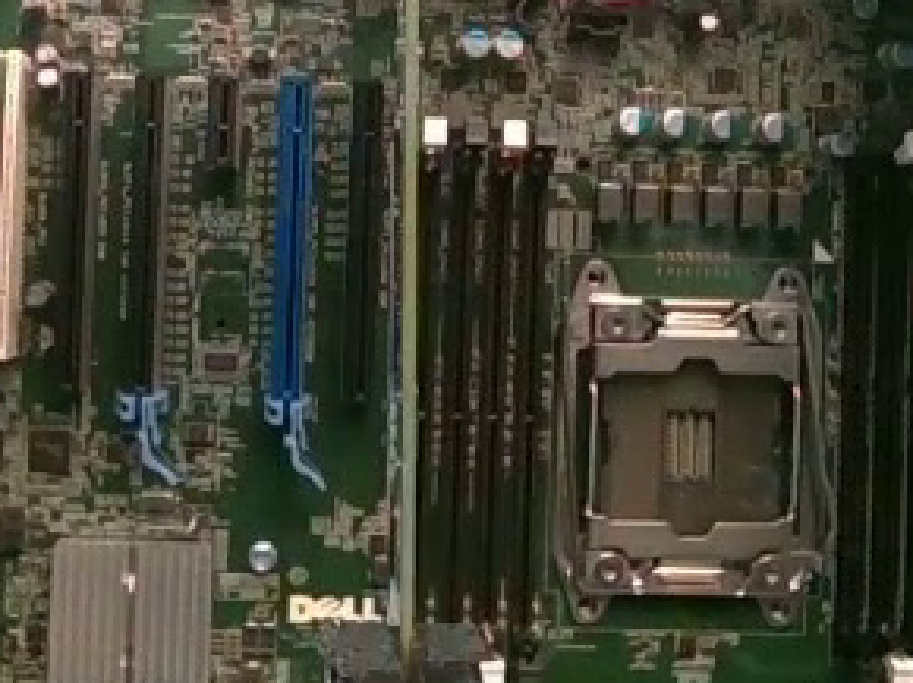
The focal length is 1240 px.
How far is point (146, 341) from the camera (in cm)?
34.6
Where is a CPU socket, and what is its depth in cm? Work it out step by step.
Position in the image: (681, 420)
Endpoints: (691, 300), (691, 596)
Size in pixels = 596 − 300 = 296 px
Physical size ≈ 8.4 cm
Depth = focal length × physical size / size in pixels = 1240 × 8.4 / 296 = 35.2 cm
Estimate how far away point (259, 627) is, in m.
0.352
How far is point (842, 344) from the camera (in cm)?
35.8
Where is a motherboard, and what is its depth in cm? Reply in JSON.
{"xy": [514, 281], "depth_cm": 35.6}
